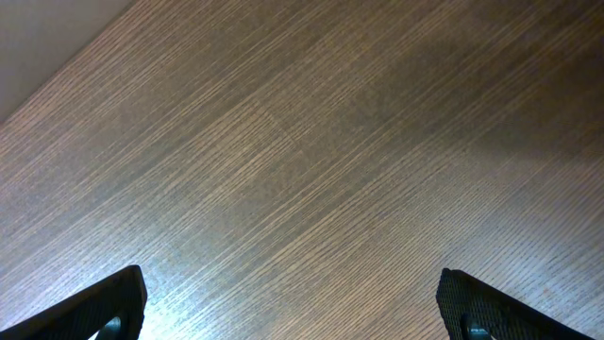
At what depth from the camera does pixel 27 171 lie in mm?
271

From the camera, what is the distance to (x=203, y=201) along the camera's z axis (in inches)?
10.14

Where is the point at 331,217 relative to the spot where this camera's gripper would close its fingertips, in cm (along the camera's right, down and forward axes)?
(2.7, 0.5, 15.4)

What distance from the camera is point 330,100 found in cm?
25.5

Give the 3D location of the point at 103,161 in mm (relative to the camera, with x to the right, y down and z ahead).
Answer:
(-172, -7, 266)

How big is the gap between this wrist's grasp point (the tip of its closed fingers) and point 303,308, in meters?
0.17

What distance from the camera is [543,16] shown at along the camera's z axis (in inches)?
9.75

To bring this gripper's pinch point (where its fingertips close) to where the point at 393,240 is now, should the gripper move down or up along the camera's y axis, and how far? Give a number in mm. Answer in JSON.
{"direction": "down", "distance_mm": 22}

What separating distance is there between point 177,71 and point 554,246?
339mm

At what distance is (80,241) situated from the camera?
0.26m

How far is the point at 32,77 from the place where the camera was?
264 mm

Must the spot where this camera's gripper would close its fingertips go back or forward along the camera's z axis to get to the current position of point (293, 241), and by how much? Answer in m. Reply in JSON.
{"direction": "forward", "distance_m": 0.155}

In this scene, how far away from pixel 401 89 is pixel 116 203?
0.26 m

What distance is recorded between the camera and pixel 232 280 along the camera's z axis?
25.2 centimetres

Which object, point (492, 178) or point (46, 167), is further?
point (46, 167)

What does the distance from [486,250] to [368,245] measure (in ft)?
0.30

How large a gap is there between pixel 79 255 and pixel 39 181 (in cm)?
7.6

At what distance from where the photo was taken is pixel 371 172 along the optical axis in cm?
24.9

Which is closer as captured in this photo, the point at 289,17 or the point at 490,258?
the point at 490,258

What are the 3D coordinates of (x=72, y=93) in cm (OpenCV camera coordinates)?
(-20.4, -6.8, 27.2)

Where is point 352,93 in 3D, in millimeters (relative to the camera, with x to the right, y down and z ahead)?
(44, -63, 254)

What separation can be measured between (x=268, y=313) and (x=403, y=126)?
188 millimetres

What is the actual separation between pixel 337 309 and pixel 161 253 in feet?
0.50

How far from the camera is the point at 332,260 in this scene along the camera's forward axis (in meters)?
0.25
